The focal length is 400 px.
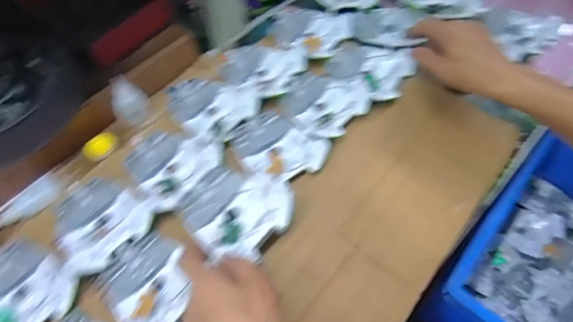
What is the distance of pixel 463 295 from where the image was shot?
49.2cm

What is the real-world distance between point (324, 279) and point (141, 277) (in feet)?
0.642

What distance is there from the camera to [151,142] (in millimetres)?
513

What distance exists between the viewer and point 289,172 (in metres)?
0.482

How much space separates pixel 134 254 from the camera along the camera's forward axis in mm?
439

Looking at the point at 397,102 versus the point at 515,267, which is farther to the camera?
the point at 515,267

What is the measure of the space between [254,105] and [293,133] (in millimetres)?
65

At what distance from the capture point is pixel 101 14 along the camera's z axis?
1.794 ft

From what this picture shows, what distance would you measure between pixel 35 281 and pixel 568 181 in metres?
0.859

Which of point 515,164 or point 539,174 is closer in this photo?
point 515,164

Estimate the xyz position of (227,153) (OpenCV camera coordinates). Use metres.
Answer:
(-0.074, -0.010, 0.501)

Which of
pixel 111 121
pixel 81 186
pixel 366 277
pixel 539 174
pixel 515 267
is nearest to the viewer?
pixel 366 277

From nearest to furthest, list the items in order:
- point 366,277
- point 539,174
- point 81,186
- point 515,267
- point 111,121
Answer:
point 366,277 → point 81,186 → point 111,121 → point 515,267 → point 539,174

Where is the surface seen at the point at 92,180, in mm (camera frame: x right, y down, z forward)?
(-231, 24, 476)

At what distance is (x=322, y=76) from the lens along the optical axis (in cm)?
56.1

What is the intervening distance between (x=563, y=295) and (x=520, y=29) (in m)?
0.425

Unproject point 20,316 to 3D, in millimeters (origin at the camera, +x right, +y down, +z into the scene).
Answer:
(-268, 157, 403)

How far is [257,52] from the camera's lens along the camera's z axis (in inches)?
23.47

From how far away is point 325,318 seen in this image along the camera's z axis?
0.400 m

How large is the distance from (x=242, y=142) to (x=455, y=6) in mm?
402

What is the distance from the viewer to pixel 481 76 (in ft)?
1.470

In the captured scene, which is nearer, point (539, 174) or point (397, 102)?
point (397, 102)

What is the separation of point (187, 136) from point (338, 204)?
20.9cm
